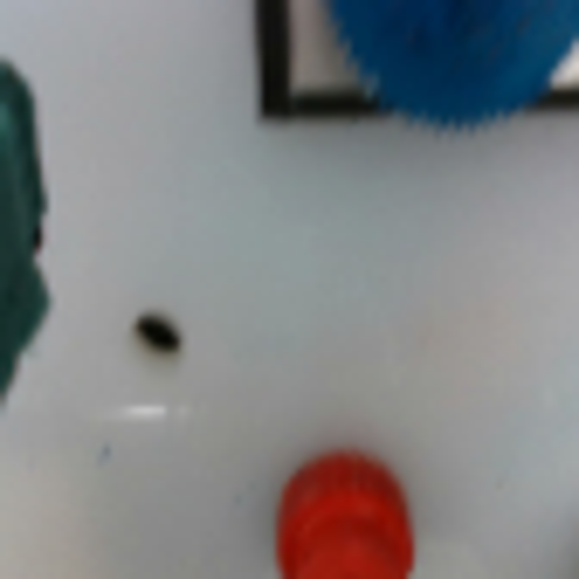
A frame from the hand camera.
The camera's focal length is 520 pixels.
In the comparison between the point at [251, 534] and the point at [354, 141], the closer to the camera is the point at [354, 141].
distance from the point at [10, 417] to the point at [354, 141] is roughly 31.6 centimetres
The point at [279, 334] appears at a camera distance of 31.7 centimetres.
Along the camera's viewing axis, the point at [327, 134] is 27.7 centimetres out.
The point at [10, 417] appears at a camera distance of 35.5 centimetres.
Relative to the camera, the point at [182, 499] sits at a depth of 37.2 centimetres.
